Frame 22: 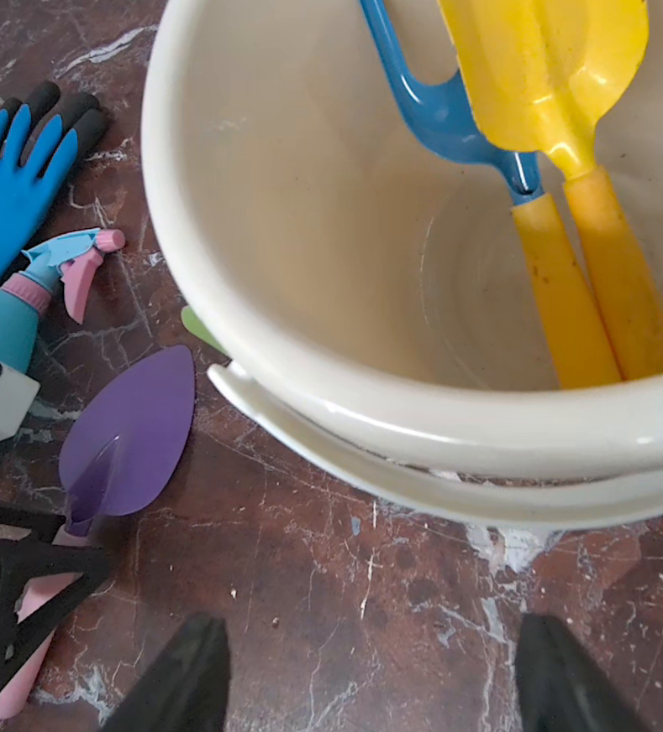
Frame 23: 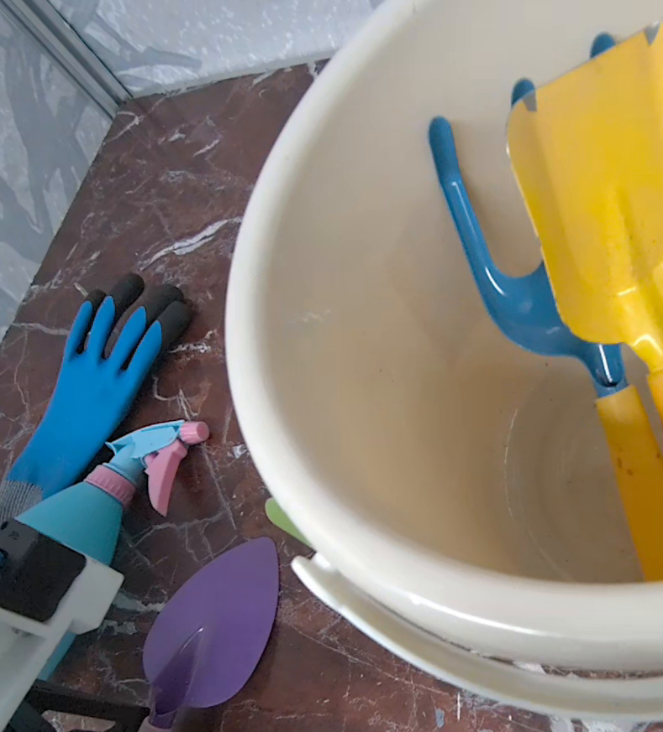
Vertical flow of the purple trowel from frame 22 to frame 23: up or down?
down
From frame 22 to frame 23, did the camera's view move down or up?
up
